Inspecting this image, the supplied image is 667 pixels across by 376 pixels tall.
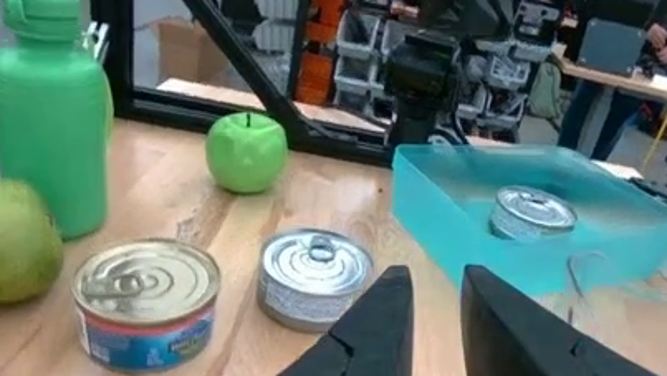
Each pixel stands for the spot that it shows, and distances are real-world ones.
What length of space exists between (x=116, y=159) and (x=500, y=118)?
1.902 m

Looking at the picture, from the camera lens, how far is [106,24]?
0.611 m

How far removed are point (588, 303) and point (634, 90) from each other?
1828mm

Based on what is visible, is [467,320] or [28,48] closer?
[467,320]

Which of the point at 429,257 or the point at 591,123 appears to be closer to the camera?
the point at 429,257

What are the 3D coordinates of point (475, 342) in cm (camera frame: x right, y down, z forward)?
(2.4, 2.6, 8.8)

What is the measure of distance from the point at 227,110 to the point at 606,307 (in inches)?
19.25

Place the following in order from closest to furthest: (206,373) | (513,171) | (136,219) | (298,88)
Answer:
(206,373) → (136,219) → (513,171) → (298,88)

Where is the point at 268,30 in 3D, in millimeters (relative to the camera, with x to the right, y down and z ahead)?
(-314, -783, 2718)

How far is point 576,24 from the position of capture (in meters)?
2.083

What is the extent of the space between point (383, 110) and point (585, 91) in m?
0.984

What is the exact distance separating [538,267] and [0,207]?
0.391 metres

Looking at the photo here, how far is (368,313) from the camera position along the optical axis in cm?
8.1

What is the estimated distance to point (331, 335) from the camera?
0.074 m

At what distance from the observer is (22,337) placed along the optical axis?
339mm

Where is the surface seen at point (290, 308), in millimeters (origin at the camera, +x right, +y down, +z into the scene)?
(-29, 84, 374)

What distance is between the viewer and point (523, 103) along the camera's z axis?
86.46 inches

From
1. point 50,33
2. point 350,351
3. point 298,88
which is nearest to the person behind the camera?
point 350,351

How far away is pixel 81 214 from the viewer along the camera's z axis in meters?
0.429

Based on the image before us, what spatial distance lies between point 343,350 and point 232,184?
47.0cm

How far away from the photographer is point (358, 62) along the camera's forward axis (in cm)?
228.9

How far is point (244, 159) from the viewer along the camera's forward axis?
20.17 inches

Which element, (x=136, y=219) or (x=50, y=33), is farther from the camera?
(x=136, y=219)
